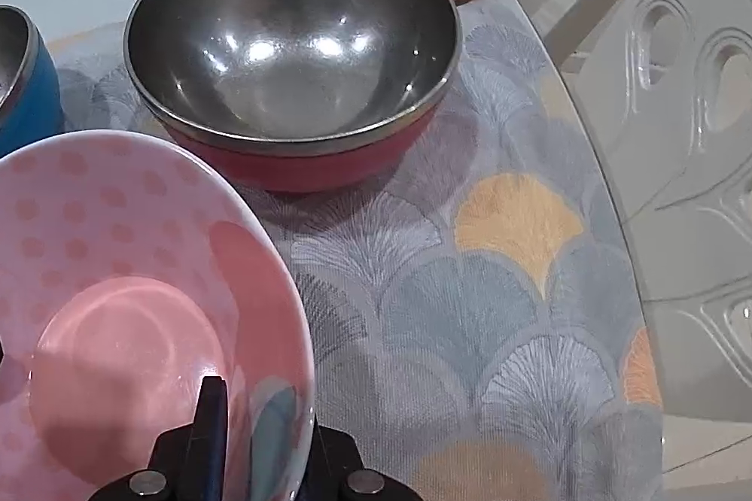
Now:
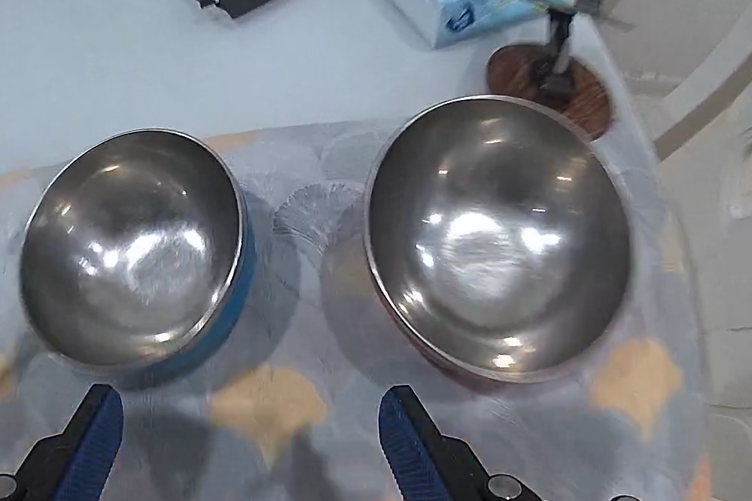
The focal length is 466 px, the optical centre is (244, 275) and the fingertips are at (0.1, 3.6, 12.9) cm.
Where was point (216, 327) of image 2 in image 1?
out of view
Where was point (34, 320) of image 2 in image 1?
out of view
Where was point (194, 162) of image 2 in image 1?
[9, 27]
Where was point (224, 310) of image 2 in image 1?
out of view
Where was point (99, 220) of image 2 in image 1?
out of view
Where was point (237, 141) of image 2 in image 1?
[78, 38]
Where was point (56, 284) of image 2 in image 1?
out of view
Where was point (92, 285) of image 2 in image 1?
out of view
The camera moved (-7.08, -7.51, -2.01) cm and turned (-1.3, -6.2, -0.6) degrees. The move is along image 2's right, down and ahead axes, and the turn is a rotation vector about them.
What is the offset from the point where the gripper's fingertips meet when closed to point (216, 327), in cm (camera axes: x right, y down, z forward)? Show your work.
In image 1: out of view, so can't triangulate
Estimated depth ≈ 19.3 cm
Right of the camera = (x − centre x) × depth ÷ focal length = (216 − 244) × 19.3 ÷ 466 = -1.2 cm
Down from the camera = (y − centre y) × depth ÷ focal length = (327 − 275) × 19.3 ÷ 466 = 2.2 cm
Offset = (right, down, depth) − fingertips = (-1.2, 2.2, 19.3) − (0.1, 3.6, 12.9) = (-1.3, -1.4, 6.4) cm
Would the fingertips close on that exact spot? no
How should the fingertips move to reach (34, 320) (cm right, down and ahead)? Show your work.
In image 1: out of view, so can't triangulate
Estimated depth ≈ 20.5 cm
Right of the camera ≈ -10.0 cm
Down from the camera ≈ 2.1 cm
Offset = (right, down, depth) − fingertips = (-10.0, 2.1, 20.5) − (0.1, 3.6, 12.9) = (-10.1, -1.5, 7.6) cm
Would the fingertips close on that exact spot? no
